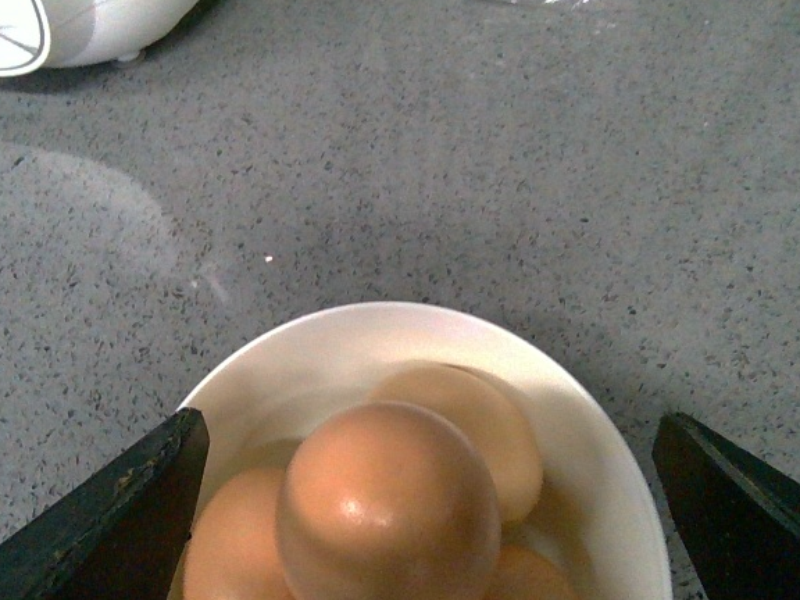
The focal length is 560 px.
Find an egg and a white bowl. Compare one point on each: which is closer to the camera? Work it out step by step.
Egg: at (388, 524), depth: about 8.5 cm
White bowl: at (310, 368), depth: about 15.0 cm
Depths: 8.5 < 15.0
Closer to the camera: egg
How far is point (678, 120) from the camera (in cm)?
24.3
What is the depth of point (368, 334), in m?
0.147
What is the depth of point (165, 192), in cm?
23.8
